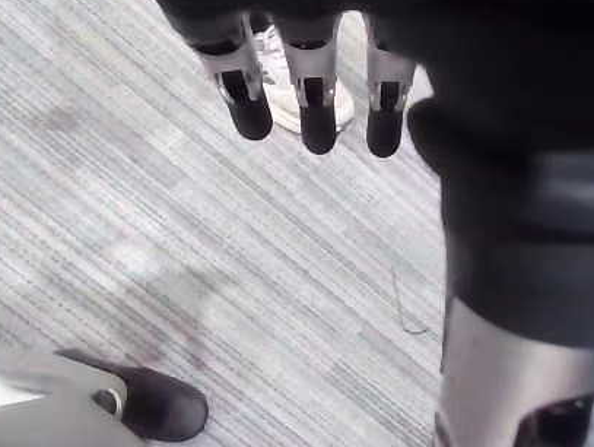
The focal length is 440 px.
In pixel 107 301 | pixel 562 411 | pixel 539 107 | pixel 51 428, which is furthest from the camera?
pixel 107 301

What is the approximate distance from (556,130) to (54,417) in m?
0.288

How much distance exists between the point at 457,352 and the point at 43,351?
22.45 inches

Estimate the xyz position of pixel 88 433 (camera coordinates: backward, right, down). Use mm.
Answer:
(-260, -112, 115)

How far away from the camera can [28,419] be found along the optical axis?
0.790ft

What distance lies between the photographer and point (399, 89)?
5.81 inches

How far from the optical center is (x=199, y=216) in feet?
2.018

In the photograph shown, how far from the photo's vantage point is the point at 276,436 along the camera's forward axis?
546 mm

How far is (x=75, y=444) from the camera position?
0.235 m

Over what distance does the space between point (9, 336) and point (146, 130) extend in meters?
0.290

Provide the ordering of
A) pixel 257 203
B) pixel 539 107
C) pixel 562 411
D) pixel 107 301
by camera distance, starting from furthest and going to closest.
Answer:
1. pixel 257 203
2. pixel 107 301
3. pixel 562 411
4. pixel 539 107

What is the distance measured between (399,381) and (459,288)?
551 mm

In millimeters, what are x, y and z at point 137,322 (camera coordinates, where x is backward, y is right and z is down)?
(-568, -187, 119)

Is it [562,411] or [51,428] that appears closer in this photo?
[562,411]

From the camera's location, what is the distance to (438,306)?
0.623 meters

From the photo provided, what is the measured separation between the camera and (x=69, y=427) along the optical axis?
0.255m

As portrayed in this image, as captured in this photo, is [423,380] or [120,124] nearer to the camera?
[423,380]

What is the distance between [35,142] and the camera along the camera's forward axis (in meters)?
0.613

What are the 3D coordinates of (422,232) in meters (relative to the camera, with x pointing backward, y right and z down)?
(-0.654, 0.191, 0.014)

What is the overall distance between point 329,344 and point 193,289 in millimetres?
187

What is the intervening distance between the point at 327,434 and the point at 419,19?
1.879 ft

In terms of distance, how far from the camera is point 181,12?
0.096 metres

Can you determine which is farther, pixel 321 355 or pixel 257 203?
pixel 257 203
